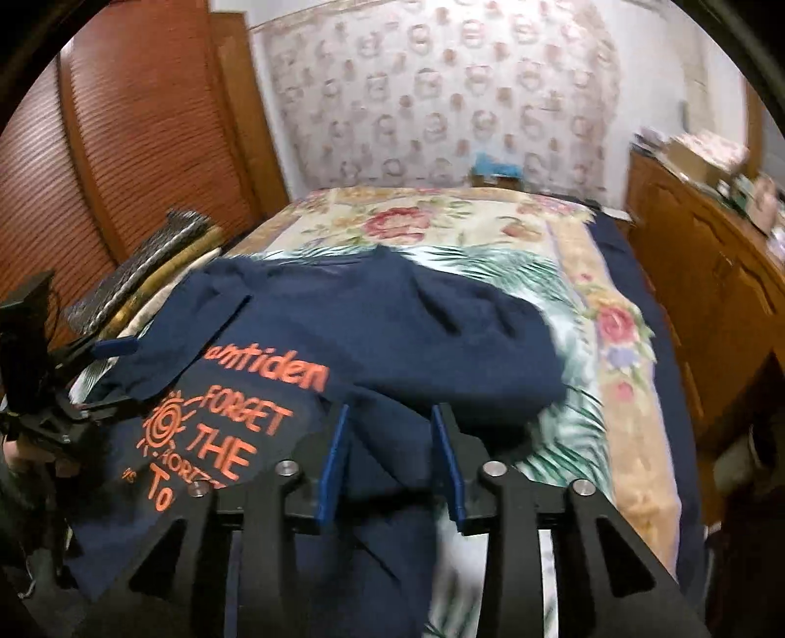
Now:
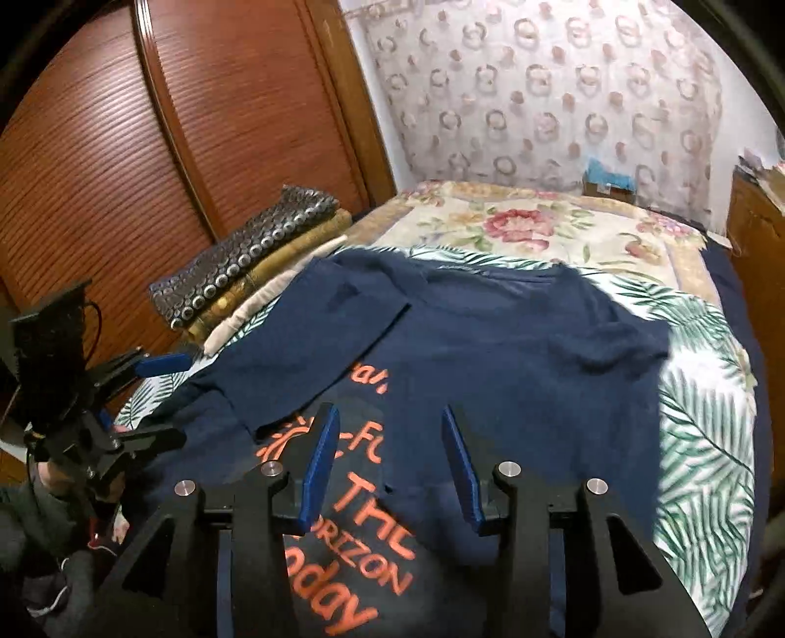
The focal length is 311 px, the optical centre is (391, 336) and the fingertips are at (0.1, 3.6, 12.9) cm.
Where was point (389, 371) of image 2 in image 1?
[236, 348]
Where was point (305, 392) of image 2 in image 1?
[172, 373]
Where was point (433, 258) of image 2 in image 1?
[278, 257]
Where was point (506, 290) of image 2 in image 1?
[327, 274]
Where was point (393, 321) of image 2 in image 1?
[236, 310]
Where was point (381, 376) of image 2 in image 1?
[228, 352]
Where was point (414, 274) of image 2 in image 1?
[258, 271]
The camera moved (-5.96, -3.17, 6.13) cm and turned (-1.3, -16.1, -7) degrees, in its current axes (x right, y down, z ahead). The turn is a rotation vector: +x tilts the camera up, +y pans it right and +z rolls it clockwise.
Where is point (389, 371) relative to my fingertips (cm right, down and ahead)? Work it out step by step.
Same point in image 1: (236, 348)
Lens distortion: too large to triangulate
Depth by eye ≈ 18.6 cm
Right of the camera = (x − centre x) × depth ÷ focal length = (389 − 391) × 18.6 ÷ 311 = -0.1 cm
Down from the camera = (y − centre y) × depth ÷ focal length = (371 − 336) × 18.6 ÷ 311 = 2.1 cm
From the fingertips = (right, down, depth) − fingertips = (-0.1, 2.1, 18.6) − (0.1, 3.6, 12.9) = (-0.2, -1.5, 5.7) cm
If I closed now, would that point be between the fingertips? no
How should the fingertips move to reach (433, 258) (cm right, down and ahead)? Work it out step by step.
Same point in image 1: (278, 257)
Lens distortion: too large to triangulate
Depth by eye ≈ 28.2 cm
Right of the camera ≈ 4.0 cm
Down from the camera ≈ -7.3 cm
From the fingertips = (right, down, depth) − fingertips = (4.0, -7.3, 28.2) − (0.1, 3.6, 12.9) = (3.9, -10.9, 15.3) cm
If I closed now, would that point be between the fingertips? no
